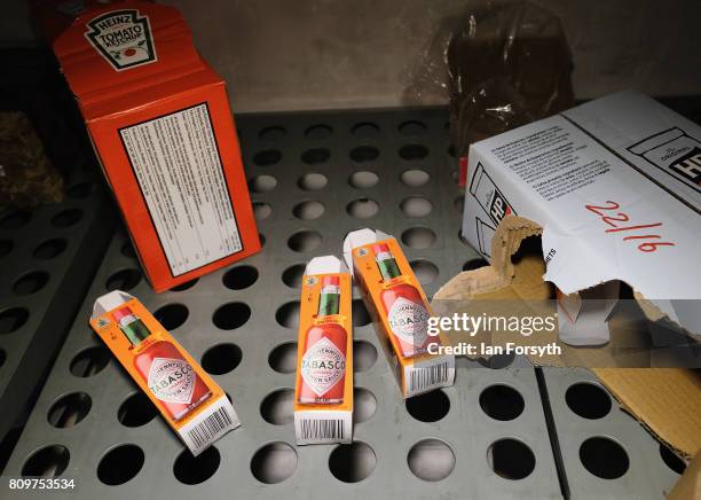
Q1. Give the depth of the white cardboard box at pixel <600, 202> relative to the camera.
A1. approximately 0.734 meters

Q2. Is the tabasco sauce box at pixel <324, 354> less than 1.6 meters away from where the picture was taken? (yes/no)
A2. yes

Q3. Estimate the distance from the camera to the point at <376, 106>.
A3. approximately 1.035 meters

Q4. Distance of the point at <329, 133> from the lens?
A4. approximately 1.017 meters

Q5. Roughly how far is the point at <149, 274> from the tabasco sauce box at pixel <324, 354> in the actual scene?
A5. approximately 0.196 meters

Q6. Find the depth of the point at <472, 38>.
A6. approximately 0.963 meters

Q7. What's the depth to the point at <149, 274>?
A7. approximately 0.840 meters

